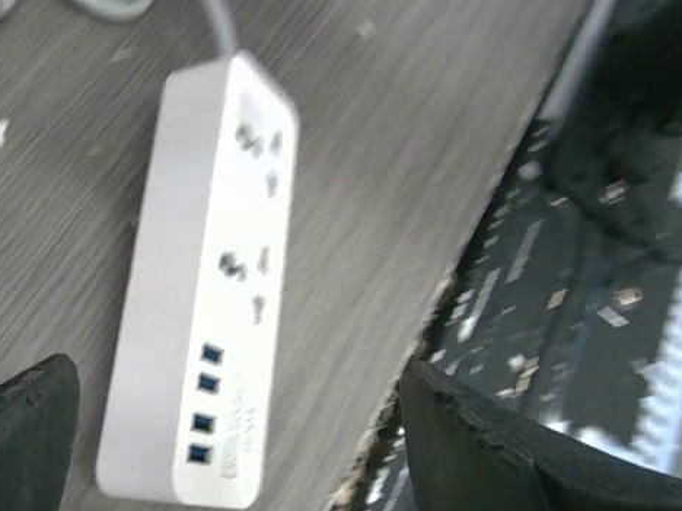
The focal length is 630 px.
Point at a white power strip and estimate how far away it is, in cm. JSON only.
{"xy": [181, 452], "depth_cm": 18.6}
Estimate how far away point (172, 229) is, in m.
0.211
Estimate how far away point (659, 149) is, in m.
0.335
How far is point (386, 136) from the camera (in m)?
0.300
